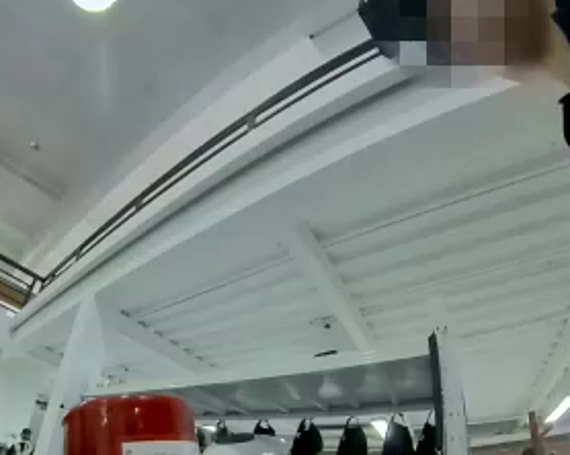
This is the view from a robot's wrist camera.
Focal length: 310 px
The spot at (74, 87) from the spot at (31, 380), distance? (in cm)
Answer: Looks like 492.9 centimetres.
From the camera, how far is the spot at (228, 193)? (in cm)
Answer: Somewhere near 173.8 centimetres.
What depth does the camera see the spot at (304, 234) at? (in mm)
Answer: Maybe 1842 millimetres.
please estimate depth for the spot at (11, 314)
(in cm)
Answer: Somewhere near 295.7 centimetres.
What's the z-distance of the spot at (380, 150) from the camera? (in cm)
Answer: Maybe 146.1 centimetres.
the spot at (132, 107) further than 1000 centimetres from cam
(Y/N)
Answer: N
